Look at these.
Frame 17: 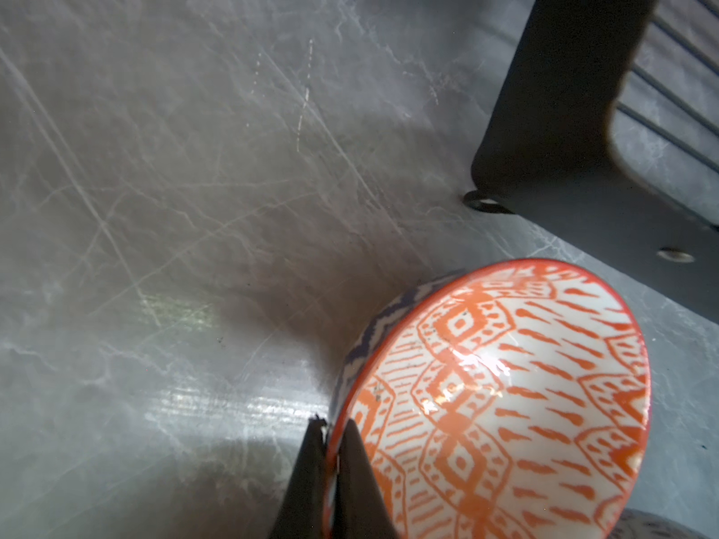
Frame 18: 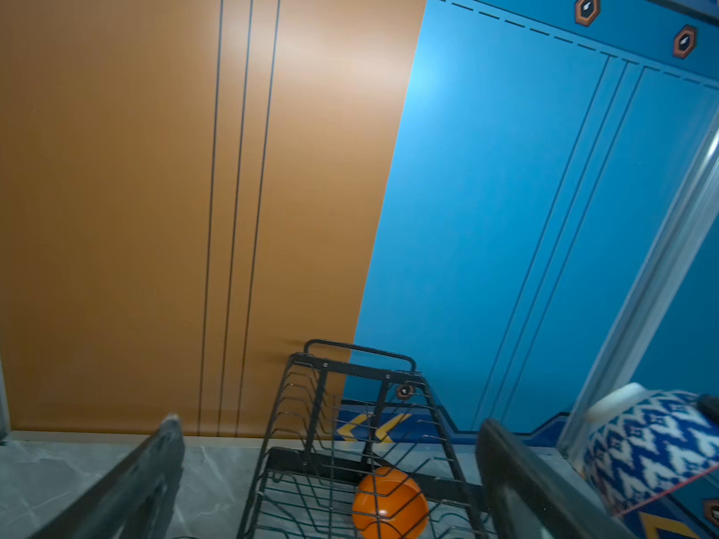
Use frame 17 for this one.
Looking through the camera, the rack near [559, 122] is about 0.083 meters away.
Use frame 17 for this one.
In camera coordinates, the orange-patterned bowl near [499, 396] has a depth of 0.135 meters.
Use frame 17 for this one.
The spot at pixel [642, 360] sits 0.110 meters from the camera.
